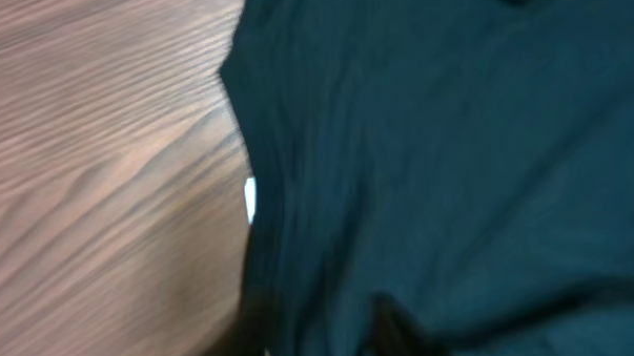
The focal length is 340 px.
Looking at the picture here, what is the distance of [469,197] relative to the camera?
0.252 metres

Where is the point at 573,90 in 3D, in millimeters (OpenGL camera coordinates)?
(202, 69, -262)

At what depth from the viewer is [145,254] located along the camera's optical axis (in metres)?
0.223

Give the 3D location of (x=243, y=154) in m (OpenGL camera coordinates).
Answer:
(-0.049, 0.015, -0.229)

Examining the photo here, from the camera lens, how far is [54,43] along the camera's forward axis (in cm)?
21.1

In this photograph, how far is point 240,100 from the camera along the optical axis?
22.8 cm

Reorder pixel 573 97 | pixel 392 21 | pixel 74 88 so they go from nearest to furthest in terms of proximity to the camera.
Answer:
1. pixel 74 88
2. pixel 392 21
3. pixel 573 97

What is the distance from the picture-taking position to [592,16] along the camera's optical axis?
263 millimetres

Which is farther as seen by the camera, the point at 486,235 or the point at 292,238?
the point at 486,235

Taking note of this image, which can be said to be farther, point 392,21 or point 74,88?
point 392,21

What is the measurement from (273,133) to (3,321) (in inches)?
8.02

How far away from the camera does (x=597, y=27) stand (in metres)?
0.264

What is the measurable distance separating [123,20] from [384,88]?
174 millimetres

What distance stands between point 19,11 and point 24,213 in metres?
0.122

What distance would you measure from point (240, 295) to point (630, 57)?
0.355 metres

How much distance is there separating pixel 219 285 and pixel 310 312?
6.6 centimetres

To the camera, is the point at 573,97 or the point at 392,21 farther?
the point at 573,97

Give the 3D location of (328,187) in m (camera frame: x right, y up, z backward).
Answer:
(0.008, -0.007, -0.237)

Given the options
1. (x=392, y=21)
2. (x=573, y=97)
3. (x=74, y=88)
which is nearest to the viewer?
(x=74, y=88)

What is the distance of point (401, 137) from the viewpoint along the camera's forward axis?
0.243 m

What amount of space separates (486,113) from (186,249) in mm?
234

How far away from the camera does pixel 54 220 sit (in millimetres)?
214

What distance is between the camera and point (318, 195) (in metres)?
0.236
